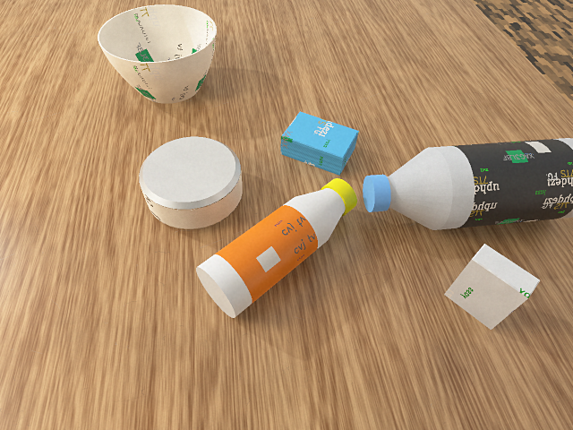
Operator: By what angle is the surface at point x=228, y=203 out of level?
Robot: Approx. 90 degrees.
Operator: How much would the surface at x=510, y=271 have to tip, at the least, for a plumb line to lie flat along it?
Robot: Approx. 90 degrees.
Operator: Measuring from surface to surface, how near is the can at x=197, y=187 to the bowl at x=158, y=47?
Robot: Approx. 0.078 m.
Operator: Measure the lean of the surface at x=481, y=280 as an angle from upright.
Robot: Approx. 0 degrees.
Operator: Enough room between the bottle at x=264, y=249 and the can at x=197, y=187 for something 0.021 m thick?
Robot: Yes.
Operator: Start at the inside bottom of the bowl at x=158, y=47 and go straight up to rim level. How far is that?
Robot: Approx. 0.062 m.
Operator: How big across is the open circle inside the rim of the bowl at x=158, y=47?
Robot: Approx. 0.118 m.
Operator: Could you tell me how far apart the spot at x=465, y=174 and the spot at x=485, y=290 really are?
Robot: Approx. 0.086 m.
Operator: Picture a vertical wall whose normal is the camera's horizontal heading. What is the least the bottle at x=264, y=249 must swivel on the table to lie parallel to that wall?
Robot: Approx. 44 degrees.
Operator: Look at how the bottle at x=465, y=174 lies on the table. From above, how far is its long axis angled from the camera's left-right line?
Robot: Approx. 8 degrees.
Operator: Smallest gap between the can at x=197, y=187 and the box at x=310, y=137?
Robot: Approx. 0.052 m.
